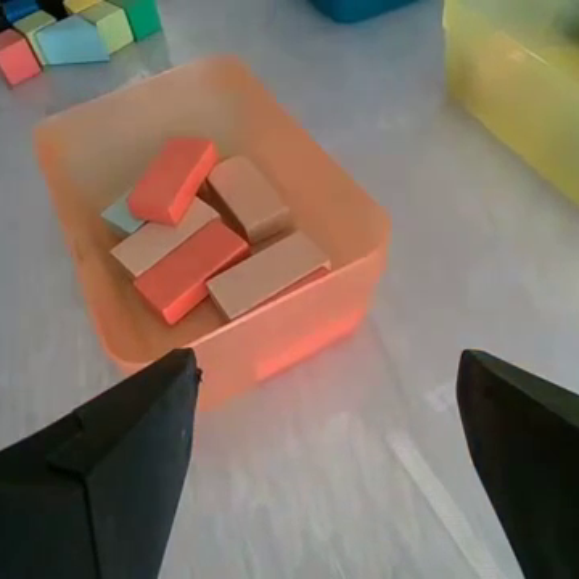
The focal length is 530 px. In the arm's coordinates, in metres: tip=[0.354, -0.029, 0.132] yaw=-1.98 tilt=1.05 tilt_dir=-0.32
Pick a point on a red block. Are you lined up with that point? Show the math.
Red block: pixel (171, 182)
Going straight down, the gripper lands at: (355, 538)
Offset right in the picture ≈ -0.085 m
Offset up in the picture ≈ 0.182 m
Picture right, in the arm's axes = (cos(yaw), sin(yaw)) = (cos(-1.98), sin(-1.98)) = (-0.398, -0.917)
Picture up, in the arm's axes = (-sin(yaw), cos(yaw)) = (0.917, -0.398)
Move = offset right × picture right + offset up × picture up = -0.085 × (-0.398, -0.917) + 0.182 × (0.917, -0.398) = (0.201, 0.006) m
New position = tip + move = (0.354, -0.029) + (0.201, 0.006) = (0.555, -0.023) m
Distance to move = √(0.201² + 0.006²) = 0.201 m
Lined up (within 0.02 m)? 0.201 ≥ 0.02, so no
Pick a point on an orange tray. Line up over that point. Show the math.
Orange tray: pixel (203, 98)
Going straight down, the gripper lands at: (355, 538)
Offset right in the picture ≈ -0.068 m
Offset up in the picture ≈ 0.239 m
Picture right, in the arm's axes = (cos(yaw), sin(yaw)) = (cos(-1.98), sin(-1.98)) = (-0.398, -0.917)
Picture up, in the arm's axes = (-sin(yaw), cos(yaw)) = (0.917, -0.398)
Move = offset right × picture right + offset up × picture up = -0.068 × (-0.398, -0.917) + 0.239 × (0.917, -0.398) = (0.246, -0.033) m
New position = tip + move = (0.354, -0.029) + (0.246, -0.033) = (0.600, -0.062) m
Distance to move = √(0.246² + (-0.033)²) = 0.248 m
Lined up already (within 0.02 m)? 0.248 ≥ 0.02, so no
